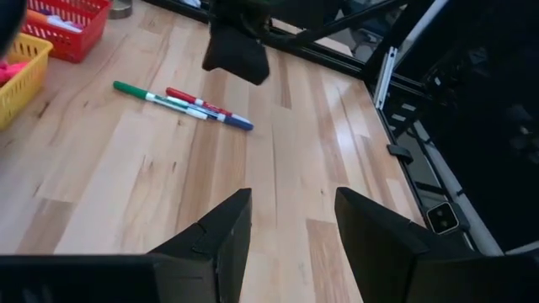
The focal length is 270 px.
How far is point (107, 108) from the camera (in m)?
0.361
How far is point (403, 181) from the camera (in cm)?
51.2
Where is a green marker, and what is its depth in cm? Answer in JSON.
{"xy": [122, 87], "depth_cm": 38.5}
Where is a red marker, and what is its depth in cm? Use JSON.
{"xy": [173, 93], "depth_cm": 41.5}
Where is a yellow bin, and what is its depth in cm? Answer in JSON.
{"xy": [30, 49], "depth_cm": 31.8}
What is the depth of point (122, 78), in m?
0.404
